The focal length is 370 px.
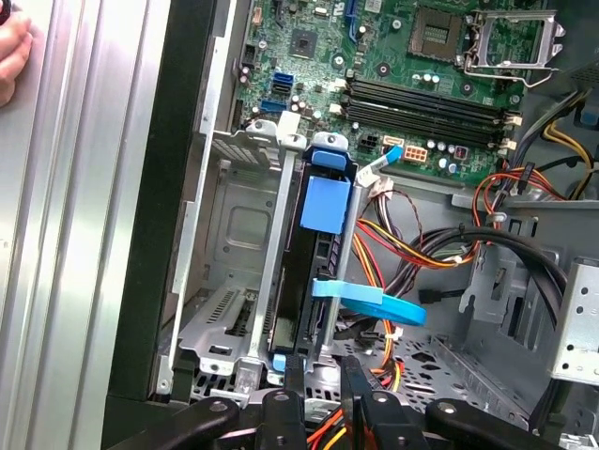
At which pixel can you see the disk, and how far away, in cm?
(316, 273), 19.3 cm

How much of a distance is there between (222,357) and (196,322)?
44 mm

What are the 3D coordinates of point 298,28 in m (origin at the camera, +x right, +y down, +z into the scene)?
(-0.001, -0.168, 0.319)

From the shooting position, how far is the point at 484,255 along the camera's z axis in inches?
11.46

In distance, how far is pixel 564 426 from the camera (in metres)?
0.203

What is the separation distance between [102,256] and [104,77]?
0.536ft

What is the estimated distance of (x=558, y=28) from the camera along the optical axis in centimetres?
29.9

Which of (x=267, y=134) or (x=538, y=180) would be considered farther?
(x=538, y=180)

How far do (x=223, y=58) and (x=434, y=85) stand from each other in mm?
220

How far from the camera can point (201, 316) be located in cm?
24.5

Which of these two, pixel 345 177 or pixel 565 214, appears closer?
pixel 345 177

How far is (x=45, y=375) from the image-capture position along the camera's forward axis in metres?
0.351

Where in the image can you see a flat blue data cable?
(371, 301)

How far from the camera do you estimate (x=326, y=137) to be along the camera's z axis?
0.599ft

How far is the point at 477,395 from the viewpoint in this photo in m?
0.245

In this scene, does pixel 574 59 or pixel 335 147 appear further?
pixel 574 59

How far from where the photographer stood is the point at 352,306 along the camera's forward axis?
0.781ft

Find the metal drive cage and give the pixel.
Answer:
(229, 310)

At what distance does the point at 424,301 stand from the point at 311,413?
0.667ft

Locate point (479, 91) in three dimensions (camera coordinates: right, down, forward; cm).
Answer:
(15.8, -11.7, 32.6)
